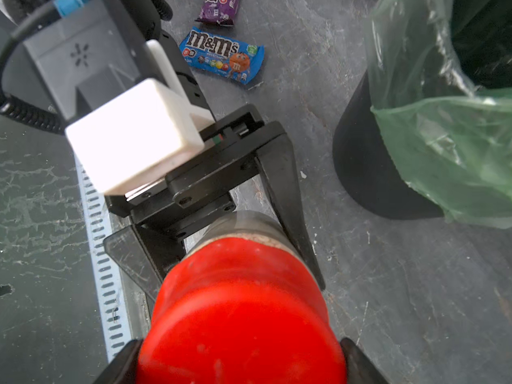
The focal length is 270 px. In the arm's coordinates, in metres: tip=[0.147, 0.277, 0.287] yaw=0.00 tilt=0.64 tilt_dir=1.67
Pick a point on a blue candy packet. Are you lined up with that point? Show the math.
Blue candy packet: at (220, 56)
Going straight down, the gripper lands at: (240, 353)
Gap right in the image ~ -0.050 m
Gap up in the image ~ 0.298 m
Image right, in the arm's axes = (cos(yaw), sin(yaw)) = (cos(0.00), sin(0.00)) = (1.000, 0.000)
Image up, in the arm's axes = (-sin(yaw), cos(yaw)) = (0.000, 1.000)
Move = gap right * image right + gap up * image up = -0.050 * (1.000, 0.000) + 0.298 * (0.000, 1.000) = (-0.050, 0.298) m
Goal = tip + move = (0.147, 0.277) + (-0.050, 0.298) = (0.097, 0.575) m
Distance to move = sqrt((-0.050)**2 + 0.298**2) = 0.302 m
Lined up (within 0.02 m)? 0.302 >= 0.02, so no
